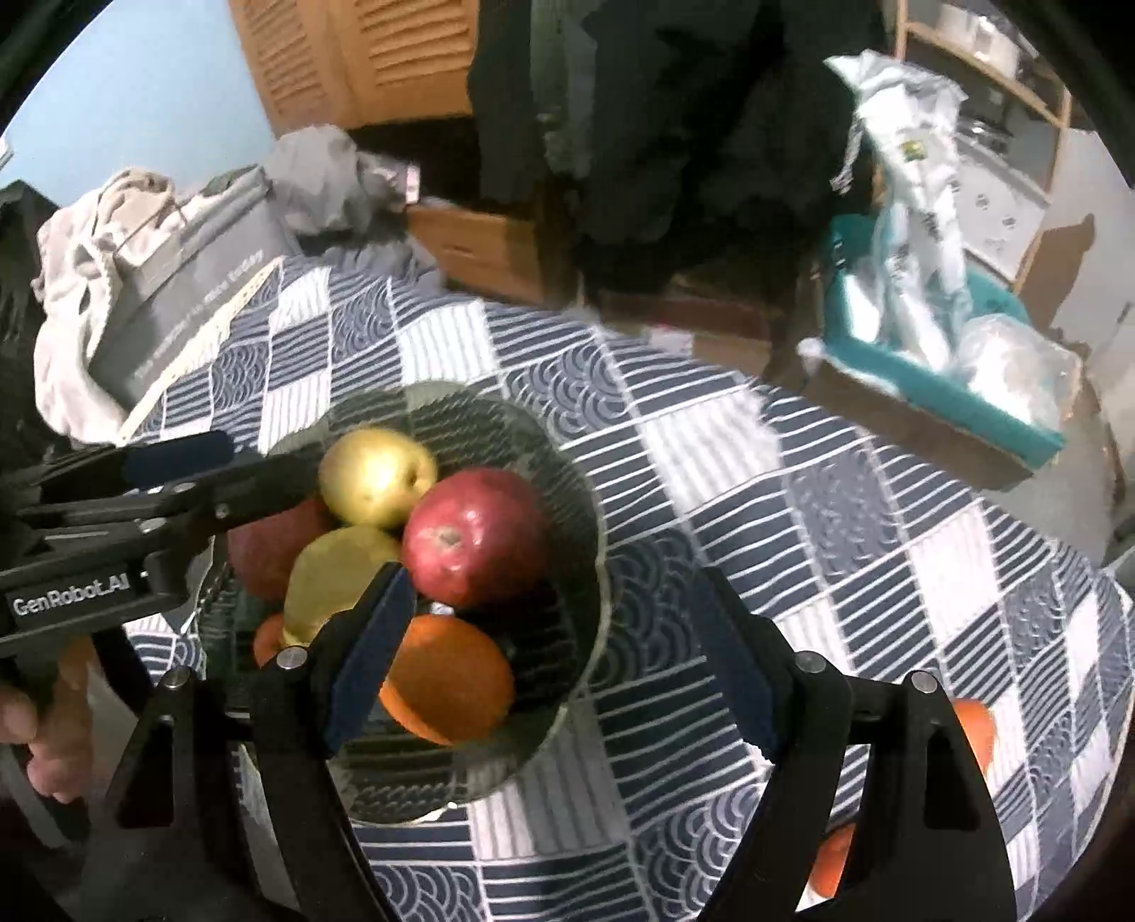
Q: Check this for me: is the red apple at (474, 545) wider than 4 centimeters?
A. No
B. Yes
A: B. Yes
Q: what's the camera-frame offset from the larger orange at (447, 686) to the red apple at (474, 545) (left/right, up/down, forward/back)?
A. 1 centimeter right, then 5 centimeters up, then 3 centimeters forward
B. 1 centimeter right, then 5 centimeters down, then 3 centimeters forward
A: A. 1 centimeter right, then 5 centimeters up, then 3 centimeters forward
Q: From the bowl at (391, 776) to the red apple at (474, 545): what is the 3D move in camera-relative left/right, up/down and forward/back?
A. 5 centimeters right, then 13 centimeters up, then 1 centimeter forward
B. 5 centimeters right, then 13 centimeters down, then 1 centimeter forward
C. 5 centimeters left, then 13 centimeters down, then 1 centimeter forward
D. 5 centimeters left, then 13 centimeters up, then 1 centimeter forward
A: A. 5 centimeters right, then 13 centimeters up, then 1 centimeter forward
